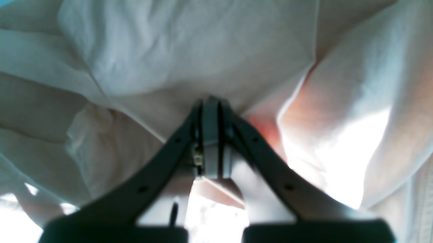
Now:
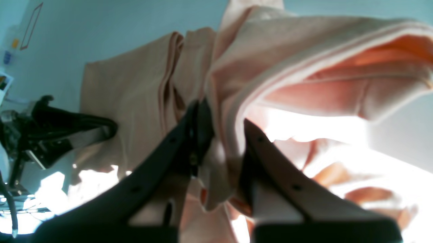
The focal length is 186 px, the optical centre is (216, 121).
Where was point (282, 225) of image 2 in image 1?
on the gripper
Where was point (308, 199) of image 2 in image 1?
on the gripper
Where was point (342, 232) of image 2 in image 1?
on the gripper
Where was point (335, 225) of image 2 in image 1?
on the gripper
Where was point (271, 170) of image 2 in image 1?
on the gripper
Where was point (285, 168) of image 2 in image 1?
on the gripper
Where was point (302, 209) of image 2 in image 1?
on the gripper
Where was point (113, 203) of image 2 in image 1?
on the gripper
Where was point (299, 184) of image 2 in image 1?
on the gripper
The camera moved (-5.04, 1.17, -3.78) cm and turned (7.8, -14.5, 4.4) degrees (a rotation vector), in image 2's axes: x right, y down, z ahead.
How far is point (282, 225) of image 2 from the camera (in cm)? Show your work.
In image 1: it moves with the camera, so can't triangulate
Depth ≈ 4.1 cm
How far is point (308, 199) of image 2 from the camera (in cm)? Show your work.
In image 1: it moves with the camera, so can't triangulate
Depth ≈ 5.4 cm
